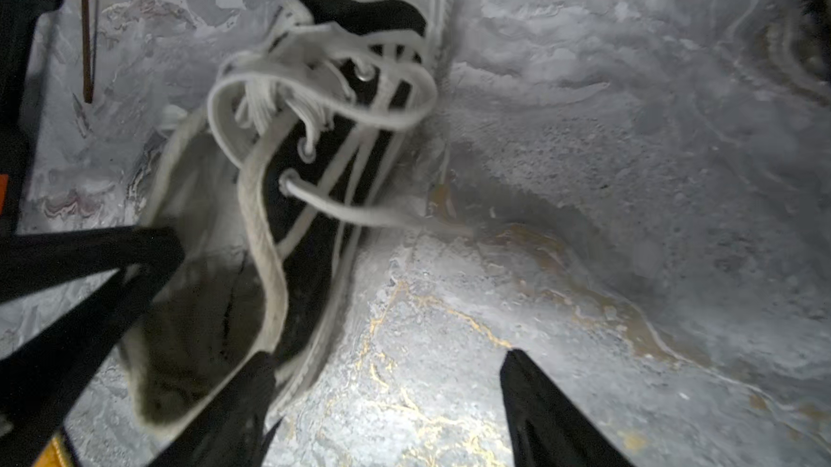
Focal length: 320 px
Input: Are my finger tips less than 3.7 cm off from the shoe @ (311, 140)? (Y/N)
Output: N.
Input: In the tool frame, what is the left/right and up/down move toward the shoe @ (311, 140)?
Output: Left 3.5 cm, up 4.4 cm.
